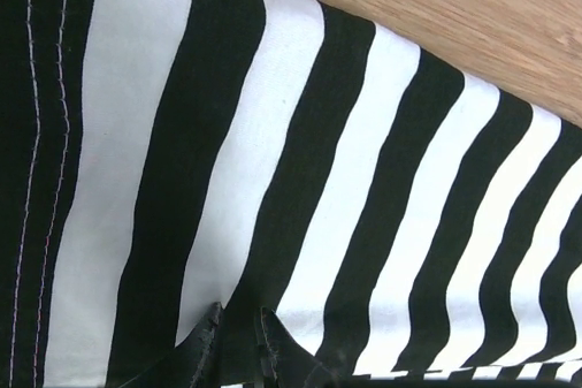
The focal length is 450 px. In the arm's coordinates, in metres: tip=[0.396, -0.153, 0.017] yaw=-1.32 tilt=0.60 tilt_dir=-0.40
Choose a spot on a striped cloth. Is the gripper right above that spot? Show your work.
Striped cloth: pixel (145, 151)
Where the gripper would land: (239, 313)
Error right in the picture ~ -0.026 m
Error up in the picture ~ 0.054 m
Picture right, in the arm's axes = (cos(yaw), sin(yaw)) = (cos(-1.32), sin(-1.32)) = (0.248, -0.969)
Picture up, in the arm's axes = (-sin(yaw), cos(yaw)) = (0.969, 0.248)
Move = error right * picture right + error up * picture up = -0.026 * (0.248, -0.969) + 0.054 * (0.969, 0.248) = (0.046, 0.039) m
New position = tip + move = (0.396, -0.153) + (0.046, 0.039) = (0.442, -0.114) m
Length of the move = sqrt(0.046**2 + 0.039**2) = 0.060 m
Lined up (within 0.02 m)? 0.060 >= 0.02, so no
